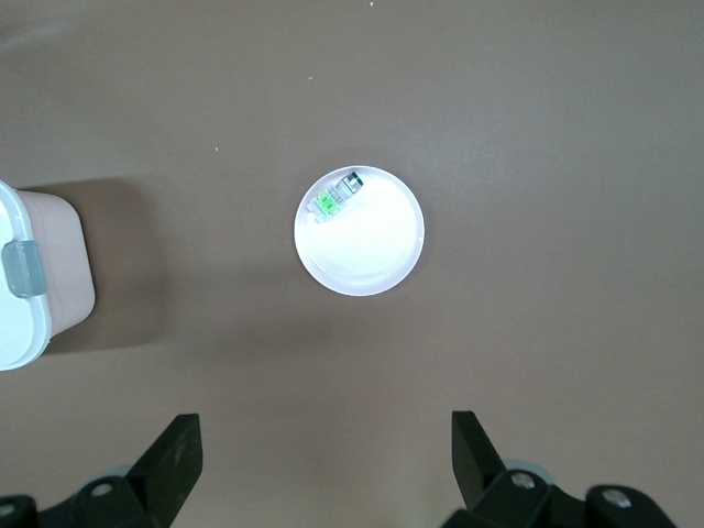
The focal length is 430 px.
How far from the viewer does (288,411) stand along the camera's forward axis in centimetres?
66.6

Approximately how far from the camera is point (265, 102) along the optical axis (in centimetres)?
60.1

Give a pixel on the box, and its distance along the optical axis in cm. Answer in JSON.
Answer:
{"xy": [28, 281], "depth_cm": 48.7}

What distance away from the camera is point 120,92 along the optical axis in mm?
608

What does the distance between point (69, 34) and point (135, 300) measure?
0.392 metres

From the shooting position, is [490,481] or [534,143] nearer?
[490,481]

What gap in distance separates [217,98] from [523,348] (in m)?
0.576

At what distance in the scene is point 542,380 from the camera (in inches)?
25.21

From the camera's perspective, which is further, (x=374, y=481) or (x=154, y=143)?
(x=374, y=481)

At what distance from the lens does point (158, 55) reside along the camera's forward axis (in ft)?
1.962

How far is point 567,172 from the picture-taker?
1.955ft

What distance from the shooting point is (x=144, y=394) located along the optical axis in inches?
26.49

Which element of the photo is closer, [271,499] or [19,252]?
[19,252]

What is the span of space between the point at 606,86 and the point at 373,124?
323mm

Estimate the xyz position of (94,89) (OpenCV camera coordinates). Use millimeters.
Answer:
(-376, -254, 609)

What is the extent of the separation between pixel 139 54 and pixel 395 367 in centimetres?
58.8

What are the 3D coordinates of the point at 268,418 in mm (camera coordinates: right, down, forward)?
(-135, 241, 669)

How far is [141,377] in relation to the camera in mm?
669
